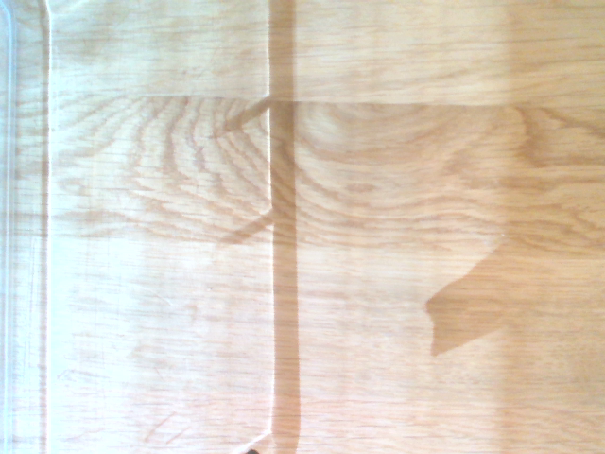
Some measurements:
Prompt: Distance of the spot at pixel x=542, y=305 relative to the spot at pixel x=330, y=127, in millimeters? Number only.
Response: 95

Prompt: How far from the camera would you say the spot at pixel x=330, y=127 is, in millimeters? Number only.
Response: 200

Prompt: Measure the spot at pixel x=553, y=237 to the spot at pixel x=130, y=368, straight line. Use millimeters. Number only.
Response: 154

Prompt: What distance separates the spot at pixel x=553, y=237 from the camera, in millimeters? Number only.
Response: 196

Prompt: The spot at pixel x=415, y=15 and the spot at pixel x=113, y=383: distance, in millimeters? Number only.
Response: 167

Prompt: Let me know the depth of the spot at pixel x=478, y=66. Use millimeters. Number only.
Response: 198

